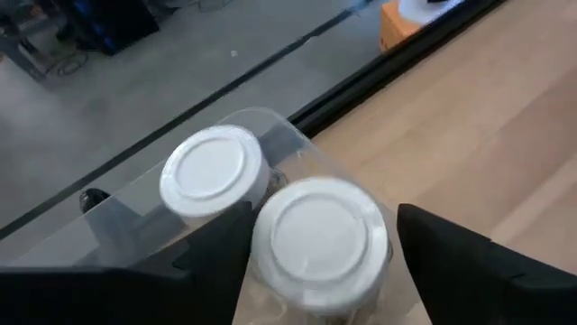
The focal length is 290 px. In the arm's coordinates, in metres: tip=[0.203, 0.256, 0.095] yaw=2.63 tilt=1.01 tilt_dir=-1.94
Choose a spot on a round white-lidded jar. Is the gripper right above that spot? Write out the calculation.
Round white-lidded jar: pixel (319, 236)
Going straight down, the gripper lands at: (318, 216)
Offset right in the image ≈ 0.002 m
Offset up in the image ≈ -0.013 m
Image right, in the arm's axes = (cos(yaw), sin(yaw)) = (cos(2.63), sin(2.63)) = (-0.872, 0.490)
Image up, in the arm's axes = (-sin(yaw), cos(yaw)) = (-0.490, -0.872)
Move = offset right × image right + offset up × image up = 0.002 × (-0.872, 0.490) + (-0.013) × (-0.490, -0.872) = (0.005, 0.012) m
Goal = tip + move = (0.203, 0.256) + (0.005, 0.012) = (0.208, 0.268) m
Distance to move = √(0.005² + 0.012²) = 0.013 m
Lined up (within 0.02 m)? 0.013 < 0.02, so yes
